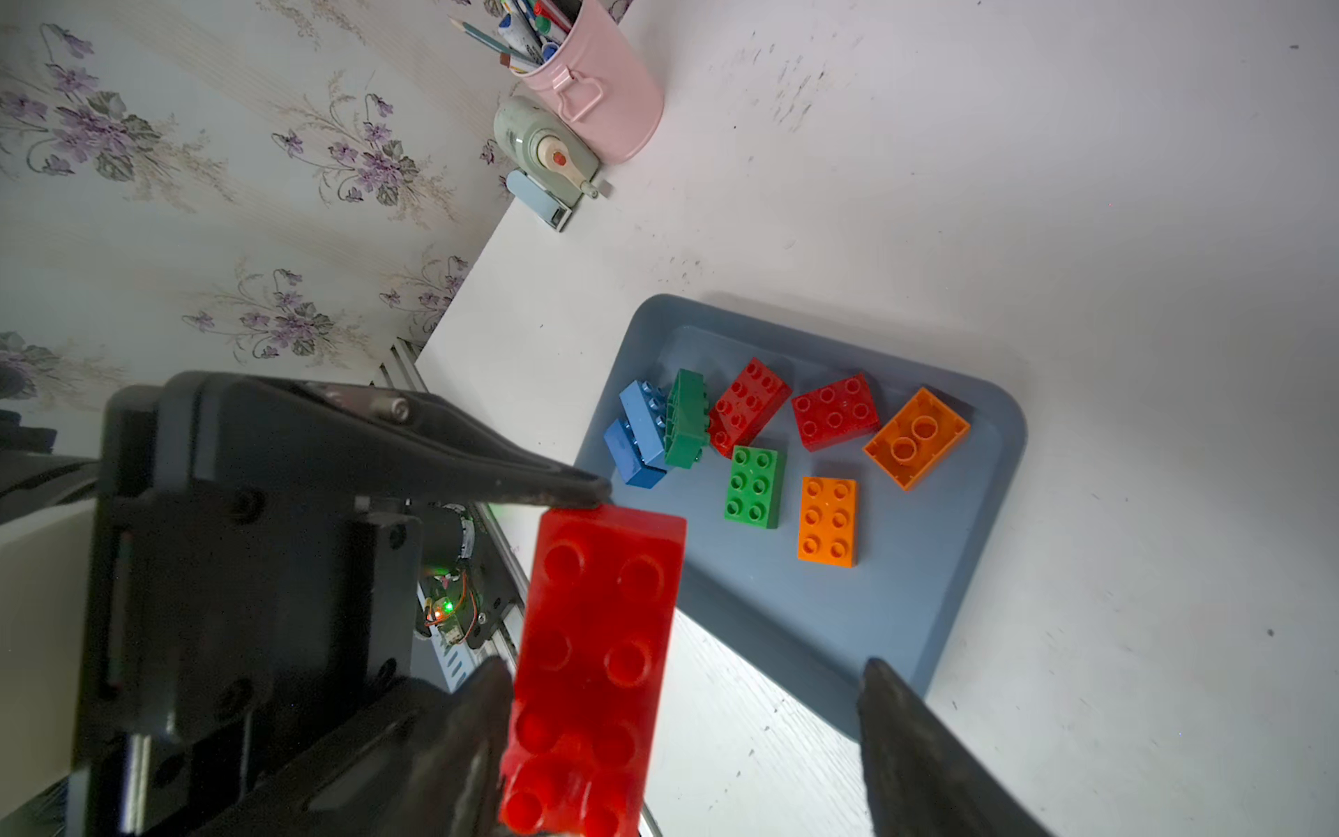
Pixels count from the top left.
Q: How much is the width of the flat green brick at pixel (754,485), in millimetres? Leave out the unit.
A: 35
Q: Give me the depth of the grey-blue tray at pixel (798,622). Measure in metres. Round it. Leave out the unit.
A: 0.30
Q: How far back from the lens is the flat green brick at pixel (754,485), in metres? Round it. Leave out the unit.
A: 0.32
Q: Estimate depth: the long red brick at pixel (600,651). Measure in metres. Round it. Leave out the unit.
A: 0.11
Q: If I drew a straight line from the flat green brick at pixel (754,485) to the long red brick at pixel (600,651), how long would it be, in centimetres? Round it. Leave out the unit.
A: 22
